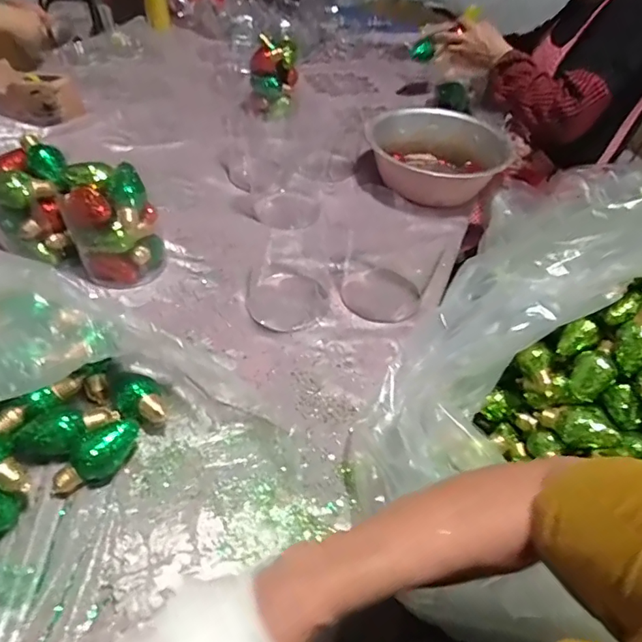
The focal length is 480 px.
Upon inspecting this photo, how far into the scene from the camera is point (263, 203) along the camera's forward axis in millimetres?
897

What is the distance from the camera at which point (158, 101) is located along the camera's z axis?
1.203 meters

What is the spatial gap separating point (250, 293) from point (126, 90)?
2.634 ft

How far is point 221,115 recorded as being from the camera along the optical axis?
1.240m

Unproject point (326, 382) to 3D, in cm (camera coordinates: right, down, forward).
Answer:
(0.7, 8.2, 64.2)

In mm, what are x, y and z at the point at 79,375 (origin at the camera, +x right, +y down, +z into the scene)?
(-287, 65, 576)

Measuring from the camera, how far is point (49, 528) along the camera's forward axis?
0.492 meters

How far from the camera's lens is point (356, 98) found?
4.271 ft

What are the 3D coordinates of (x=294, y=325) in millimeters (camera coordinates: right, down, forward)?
(-38, 6, 704)

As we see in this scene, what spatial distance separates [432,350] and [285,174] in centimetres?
54.2

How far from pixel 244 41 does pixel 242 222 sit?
97.9 centimetres

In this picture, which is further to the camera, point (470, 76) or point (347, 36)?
point (347, 36)

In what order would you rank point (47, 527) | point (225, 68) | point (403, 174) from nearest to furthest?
point (47, 527) → point (403, 174) → point (225, 68)

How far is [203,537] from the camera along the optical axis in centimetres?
49.8

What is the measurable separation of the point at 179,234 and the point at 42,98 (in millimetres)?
484

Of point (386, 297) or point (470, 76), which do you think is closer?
point (386, 297)

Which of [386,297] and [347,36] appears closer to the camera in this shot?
[386,297]

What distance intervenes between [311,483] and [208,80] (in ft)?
3.889

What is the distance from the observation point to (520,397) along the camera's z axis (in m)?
0.725

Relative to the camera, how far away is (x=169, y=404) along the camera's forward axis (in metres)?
0.600

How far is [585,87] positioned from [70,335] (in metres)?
0.940

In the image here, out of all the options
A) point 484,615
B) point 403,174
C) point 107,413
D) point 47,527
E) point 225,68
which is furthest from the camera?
point 225,68

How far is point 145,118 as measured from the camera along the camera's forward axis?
1.144 metres
